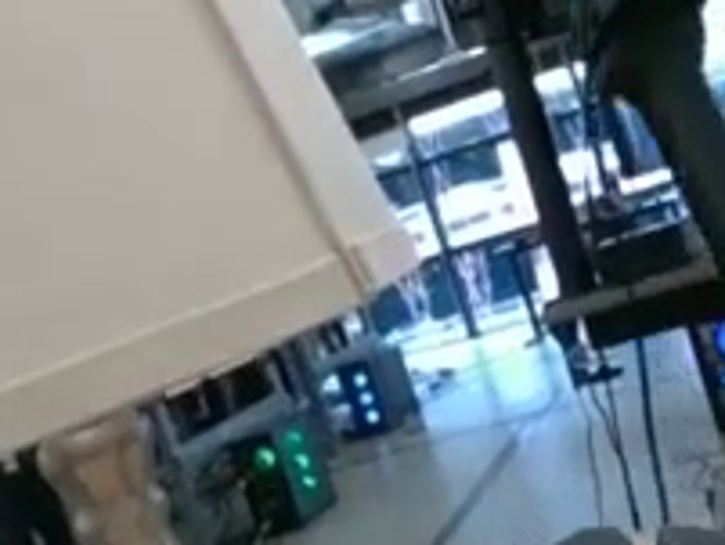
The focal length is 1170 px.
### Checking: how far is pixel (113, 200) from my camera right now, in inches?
Looks like 12.6 inches.

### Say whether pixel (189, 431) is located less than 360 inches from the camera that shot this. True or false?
true

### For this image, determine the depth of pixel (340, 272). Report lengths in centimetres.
Close to 34.7 centimetres.

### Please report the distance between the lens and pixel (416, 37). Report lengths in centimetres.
It's about 517.9 centimetres away.

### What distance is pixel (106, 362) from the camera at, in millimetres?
It's about 308 millimetres away.

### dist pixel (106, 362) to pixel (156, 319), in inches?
Around 0.7 inches.

